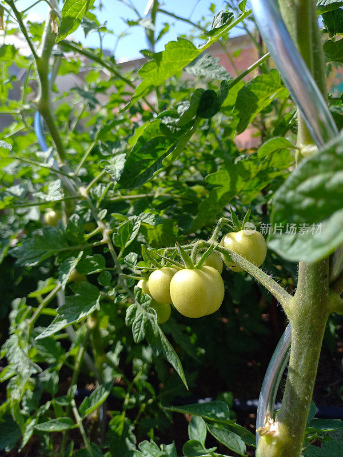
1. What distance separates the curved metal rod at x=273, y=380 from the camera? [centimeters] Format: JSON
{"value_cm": 32.0}
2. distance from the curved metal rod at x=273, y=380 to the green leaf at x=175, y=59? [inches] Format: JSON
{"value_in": 9.3}
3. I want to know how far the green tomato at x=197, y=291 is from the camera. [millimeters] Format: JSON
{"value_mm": 301}
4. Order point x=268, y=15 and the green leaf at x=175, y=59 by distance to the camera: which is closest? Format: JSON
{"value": "point x=268, y=15"}
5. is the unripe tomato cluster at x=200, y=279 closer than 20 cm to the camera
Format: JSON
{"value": false}
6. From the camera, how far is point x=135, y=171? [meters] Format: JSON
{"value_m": 0.376}
